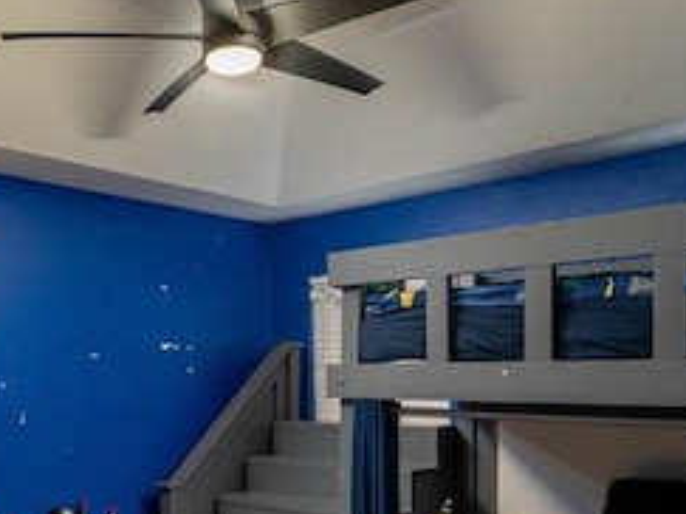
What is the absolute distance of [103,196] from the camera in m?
4.51

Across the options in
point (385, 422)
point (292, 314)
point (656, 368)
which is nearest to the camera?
point (656, 368)

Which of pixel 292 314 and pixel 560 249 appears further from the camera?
pixel 292 314

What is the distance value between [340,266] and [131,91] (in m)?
1.24

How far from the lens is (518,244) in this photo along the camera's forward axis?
10.7 feet

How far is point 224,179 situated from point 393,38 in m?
1.21

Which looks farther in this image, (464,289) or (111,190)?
(111,190)

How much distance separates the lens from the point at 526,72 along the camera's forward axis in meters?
3.97

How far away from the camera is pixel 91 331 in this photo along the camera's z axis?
434cm

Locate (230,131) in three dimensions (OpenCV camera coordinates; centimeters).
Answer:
(-61, -65, 452)

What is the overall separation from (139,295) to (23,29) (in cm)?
175

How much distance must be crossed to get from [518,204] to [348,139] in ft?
3.03

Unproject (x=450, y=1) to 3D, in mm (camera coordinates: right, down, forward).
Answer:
(380, -999, 3726)

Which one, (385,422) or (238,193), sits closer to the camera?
(385,422)

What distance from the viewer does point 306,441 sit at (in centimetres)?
488

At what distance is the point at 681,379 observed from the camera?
2.91 metres

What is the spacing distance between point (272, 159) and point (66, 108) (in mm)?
1395

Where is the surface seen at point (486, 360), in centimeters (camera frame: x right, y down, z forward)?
(51, 40, 336)

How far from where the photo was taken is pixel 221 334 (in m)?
5.13

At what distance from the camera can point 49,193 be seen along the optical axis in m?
4.23

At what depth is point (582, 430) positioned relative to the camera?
406 centimetres

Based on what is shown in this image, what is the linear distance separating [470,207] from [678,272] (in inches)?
76.5

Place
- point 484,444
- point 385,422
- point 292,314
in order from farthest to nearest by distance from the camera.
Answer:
point 292,314
point 484,444
point 385,422
